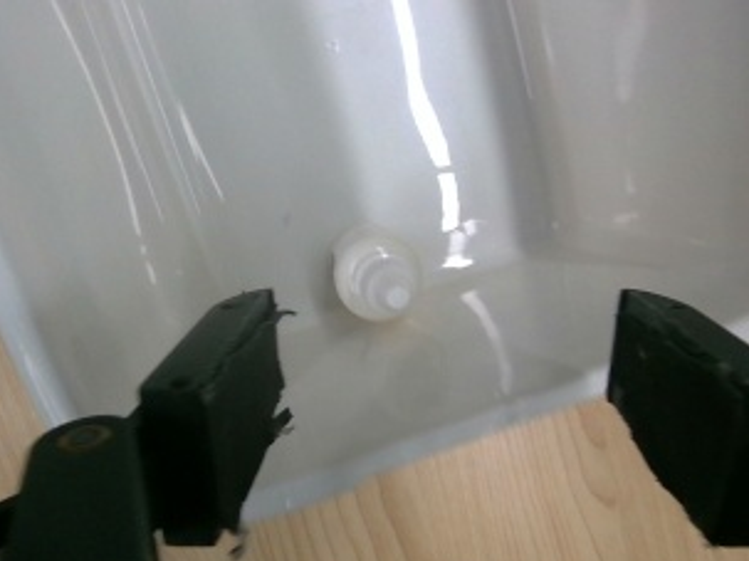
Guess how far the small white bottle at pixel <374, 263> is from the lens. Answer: 23.2 centimetres.
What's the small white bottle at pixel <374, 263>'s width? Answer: 3.5 centimetres.
